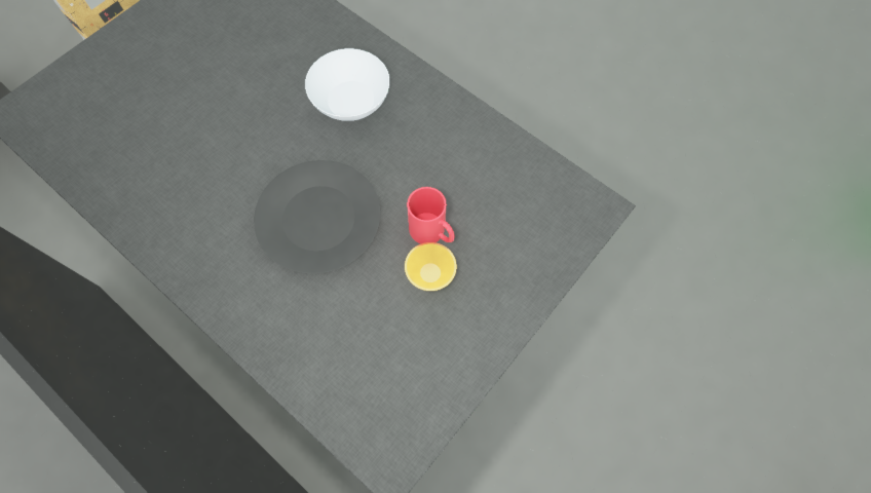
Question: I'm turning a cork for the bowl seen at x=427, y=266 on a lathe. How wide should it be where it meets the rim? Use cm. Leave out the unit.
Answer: 9.6

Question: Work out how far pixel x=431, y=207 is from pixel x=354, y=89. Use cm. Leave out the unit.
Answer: 37.5

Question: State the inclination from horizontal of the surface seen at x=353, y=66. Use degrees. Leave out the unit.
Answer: 55

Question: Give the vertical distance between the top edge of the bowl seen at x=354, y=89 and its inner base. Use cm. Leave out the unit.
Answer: 6.5

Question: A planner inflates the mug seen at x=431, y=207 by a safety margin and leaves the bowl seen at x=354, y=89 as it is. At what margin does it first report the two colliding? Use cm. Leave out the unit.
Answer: 24.4

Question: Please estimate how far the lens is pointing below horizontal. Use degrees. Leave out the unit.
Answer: 67

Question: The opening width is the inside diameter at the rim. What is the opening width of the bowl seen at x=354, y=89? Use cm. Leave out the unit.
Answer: 18.6

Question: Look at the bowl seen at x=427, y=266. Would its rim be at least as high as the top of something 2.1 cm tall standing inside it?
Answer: yes

